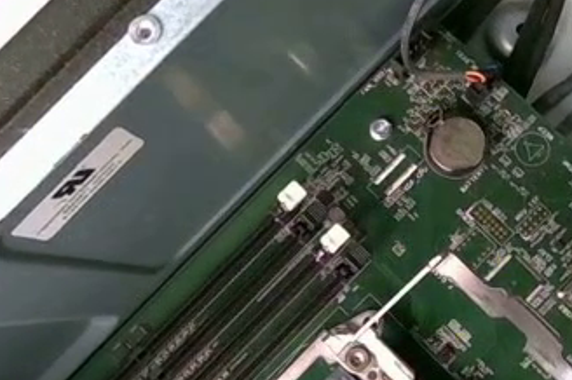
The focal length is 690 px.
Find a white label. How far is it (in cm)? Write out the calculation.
Position in the image: (89, 176)
Edges: (29, 238), (130, 134)
Size in the image = √((130 − 29)² + (238 − 134)²) = 145 px
True size ≈ 3.0 cm
Depth = focal length × true size / size in the image = 690 × 3.0 / 145 = 14.3 cm
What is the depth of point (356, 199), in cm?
24.9
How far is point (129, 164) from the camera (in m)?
0.153
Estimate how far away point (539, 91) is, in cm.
26.5
